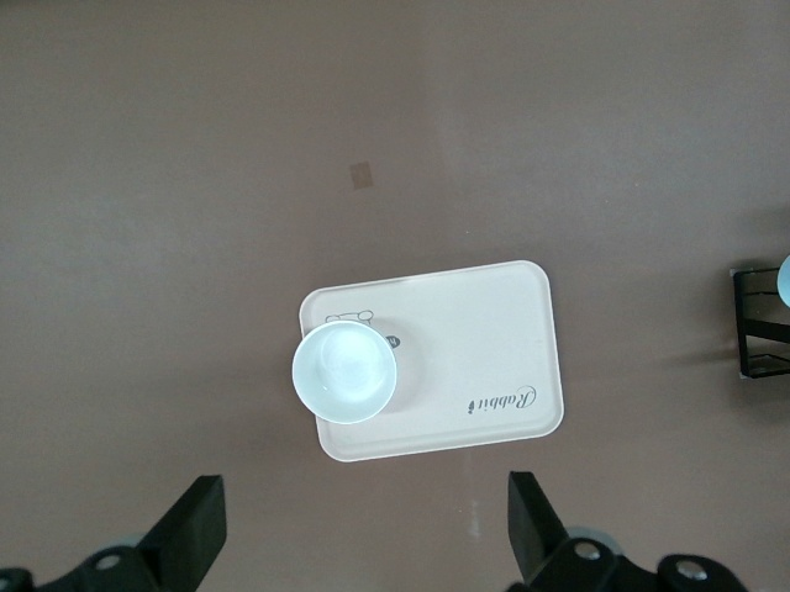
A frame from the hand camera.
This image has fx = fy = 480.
Which way must you shift to be aligned with the tray at column 470, row 332: left or right?
Answer: Right
After going 860 mm forward, am I still short of the white bowl at column 343, row 369? Answer yes or no.
Answer: No
i need the depth for the tray at column 470, row 332
Roughly is fine.
Answer: Approx. 585 mm
Which way is the white bowl at column 343, row 369 from the fingertips, left or right, and how far? Roughly is fine.
Answer: 57 mm left
